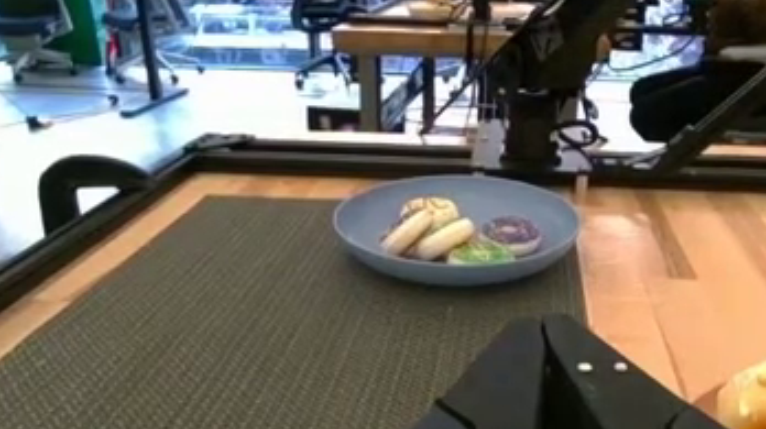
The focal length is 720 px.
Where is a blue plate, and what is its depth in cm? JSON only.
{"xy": [487, 196], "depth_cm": 67.6}
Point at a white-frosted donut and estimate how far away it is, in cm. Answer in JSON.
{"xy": [447, 238], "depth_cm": 54.2}
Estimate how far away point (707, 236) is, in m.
0.644
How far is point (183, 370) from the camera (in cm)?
41.7
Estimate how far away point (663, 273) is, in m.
0.569
